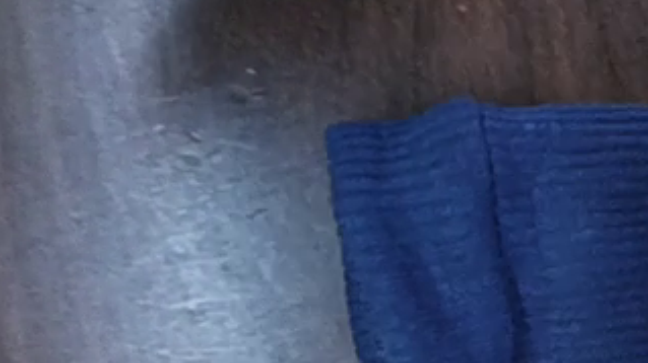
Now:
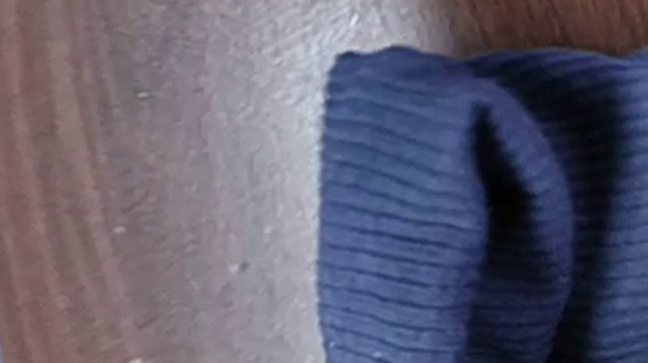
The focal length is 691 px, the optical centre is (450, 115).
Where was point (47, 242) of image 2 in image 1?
[57, 141]
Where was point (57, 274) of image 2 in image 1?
[70, 185]
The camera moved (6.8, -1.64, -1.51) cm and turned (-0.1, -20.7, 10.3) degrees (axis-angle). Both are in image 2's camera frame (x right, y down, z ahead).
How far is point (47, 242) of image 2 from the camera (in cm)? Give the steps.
Same point in image 1: (57, 141)
Lens distortion: too large to triangulate
Depth by eye ≈ 13.8 cm
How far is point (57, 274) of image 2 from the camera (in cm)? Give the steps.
Same point in image 1: (70, 185)
Lens distortion: too large to triangulate
Depth by eye ≈ 13.5 cm
